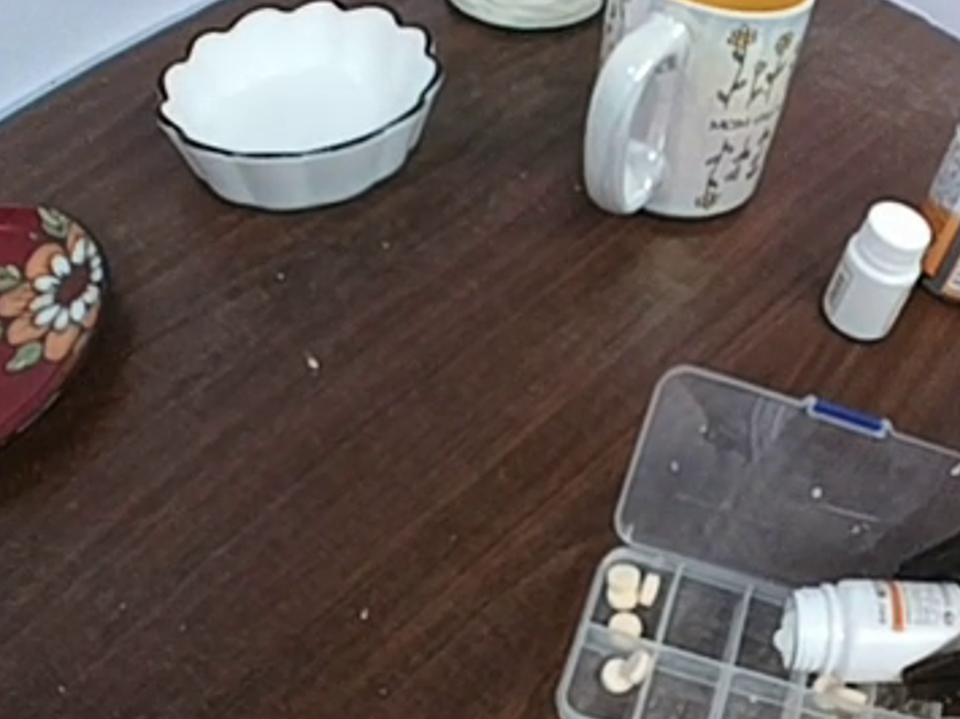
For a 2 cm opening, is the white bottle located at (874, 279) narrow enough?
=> No
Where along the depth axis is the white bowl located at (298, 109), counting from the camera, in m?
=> The white bowl located at (298, 109) sits about 0.429 m away.
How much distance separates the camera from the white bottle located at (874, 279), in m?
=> 0.371 m or so.
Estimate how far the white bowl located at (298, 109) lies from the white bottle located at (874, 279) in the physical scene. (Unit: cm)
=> Around 29.9 cm, point to point.
